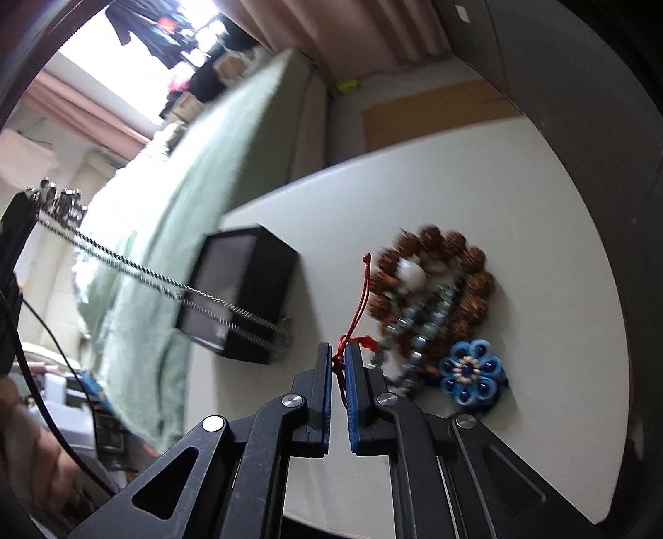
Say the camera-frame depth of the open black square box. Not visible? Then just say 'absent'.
Approx. 19.5 centimetres
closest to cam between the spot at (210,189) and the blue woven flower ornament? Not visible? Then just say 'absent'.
The blue woven flower ornament
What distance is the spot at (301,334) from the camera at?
Approx. 21.4 centimetres
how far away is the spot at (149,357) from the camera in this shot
Approx. 36.1 centimetres
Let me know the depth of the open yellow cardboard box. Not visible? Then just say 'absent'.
absent
